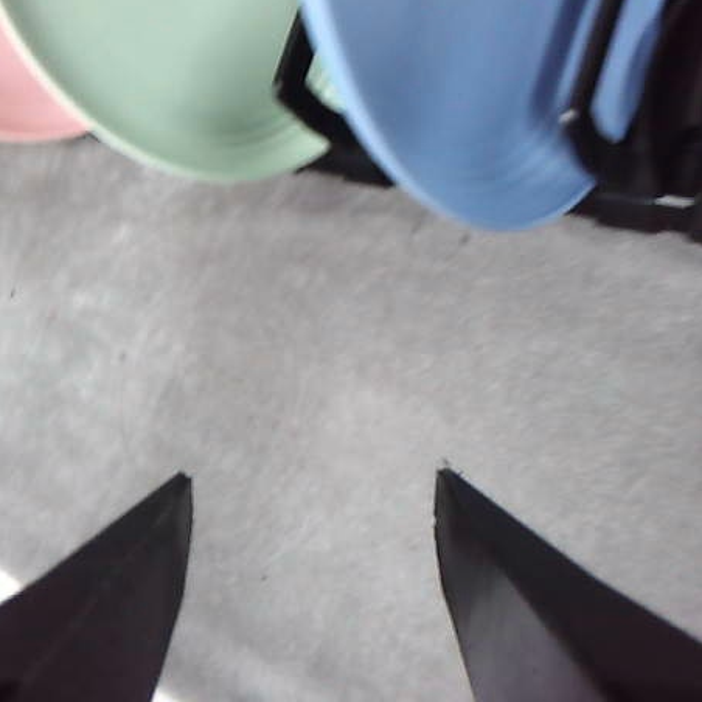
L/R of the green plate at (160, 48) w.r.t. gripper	left
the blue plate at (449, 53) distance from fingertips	16.9 centimetres
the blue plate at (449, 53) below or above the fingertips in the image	above
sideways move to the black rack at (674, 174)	13.7 centimetres to the right
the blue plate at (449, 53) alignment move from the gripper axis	4.6 centimetres to the right, then 7.2 centimetres up
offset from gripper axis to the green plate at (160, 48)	6.7 centimetres to the left, then 7.4 centimetres up
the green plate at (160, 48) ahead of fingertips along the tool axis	23.4 centimetres
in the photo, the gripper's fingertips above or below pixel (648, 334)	below
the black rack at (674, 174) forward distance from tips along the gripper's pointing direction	16.3 centimetres
